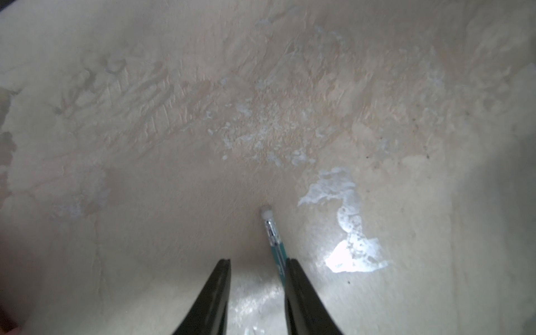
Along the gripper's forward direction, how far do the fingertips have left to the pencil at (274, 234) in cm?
approximately 1.1 centimetres

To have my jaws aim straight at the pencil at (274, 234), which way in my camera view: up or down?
up

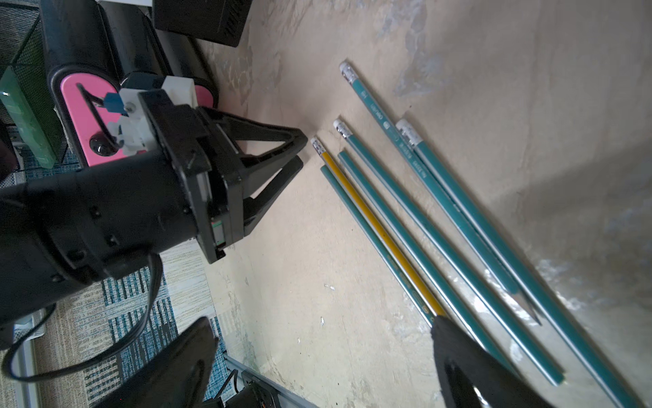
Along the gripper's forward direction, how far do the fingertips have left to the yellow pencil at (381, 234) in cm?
approximately 8.1 centimetres

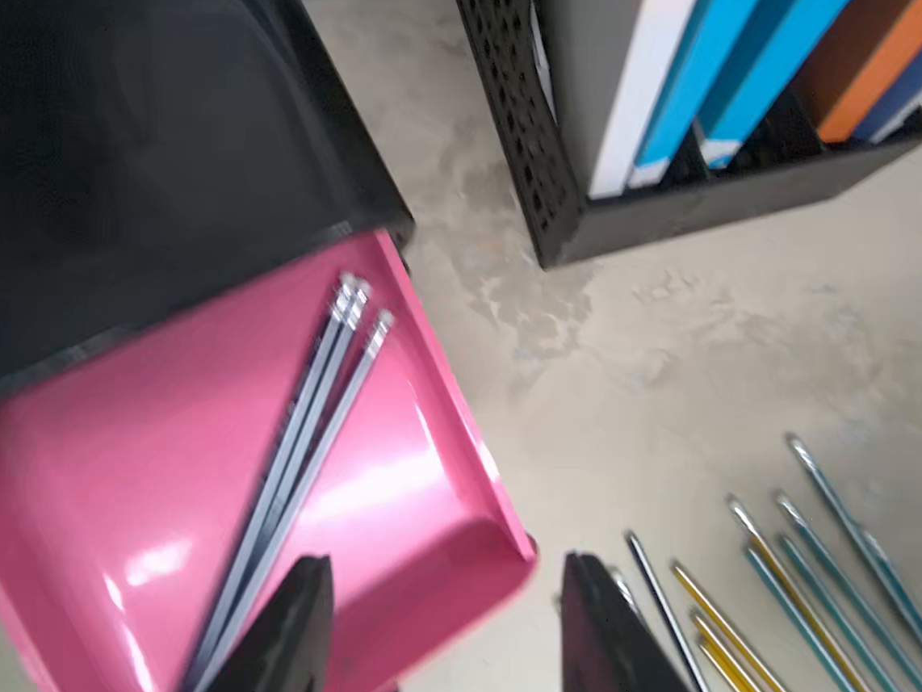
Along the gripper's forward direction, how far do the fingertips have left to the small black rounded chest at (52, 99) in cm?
approximately 13.8 centimetres

